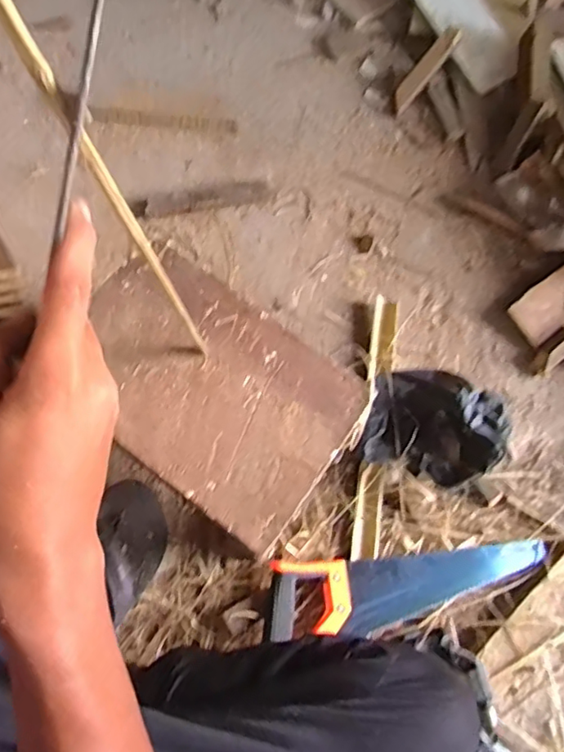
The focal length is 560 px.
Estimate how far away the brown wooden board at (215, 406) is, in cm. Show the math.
Edges: (91, 305), (326, 471)
True size ≈ 31.7 cm
Size in pixels = sqrt((326 - 91)^2 + (471 - 305)^2) = 288 px
Distance from the camera = focal length * true size / size in pixels = 560 * 31.7 / 288 = 61.6 cm
